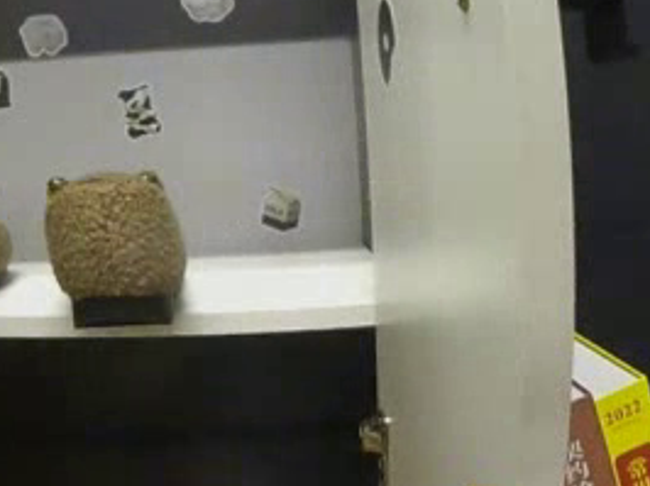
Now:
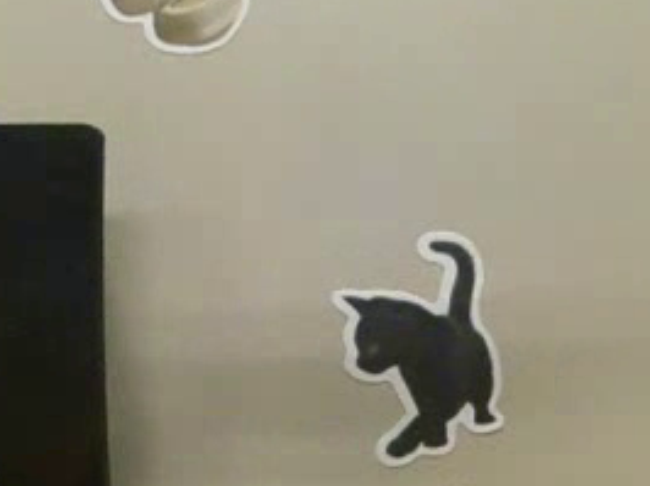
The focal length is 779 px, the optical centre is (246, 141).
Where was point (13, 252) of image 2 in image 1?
moved
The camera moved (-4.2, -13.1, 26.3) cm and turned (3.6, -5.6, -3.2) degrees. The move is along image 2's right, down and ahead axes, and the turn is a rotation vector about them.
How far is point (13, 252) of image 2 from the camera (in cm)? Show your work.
Match in image 1: it moved, so can't triangulate
Estimated depth: about 15.9 cm
